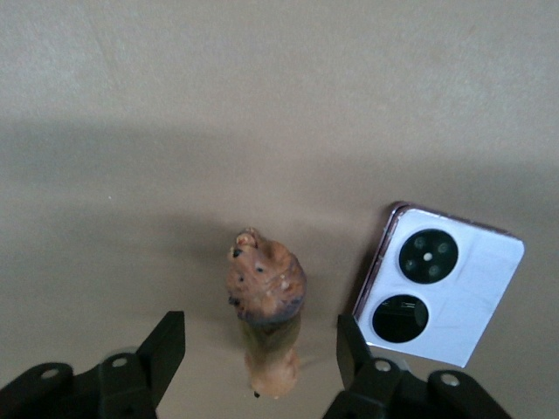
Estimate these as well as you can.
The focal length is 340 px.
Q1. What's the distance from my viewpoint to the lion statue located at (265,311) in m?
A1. 0.134 m

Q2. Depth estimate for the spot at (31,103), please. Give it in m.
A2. 0.174 m

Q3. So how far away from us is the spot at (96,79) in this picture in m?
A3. 0.171 m

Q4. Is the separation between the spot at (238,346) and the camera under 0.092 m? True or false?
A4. false

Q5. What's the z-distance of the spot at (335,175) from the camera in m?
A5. 0.184 m

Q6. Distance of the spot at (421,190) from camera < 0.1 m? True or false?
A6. false

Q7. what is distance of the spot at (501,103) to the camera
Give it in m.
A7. 0.174 m

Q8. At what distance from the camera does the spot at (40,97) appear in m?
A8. 0.173 m

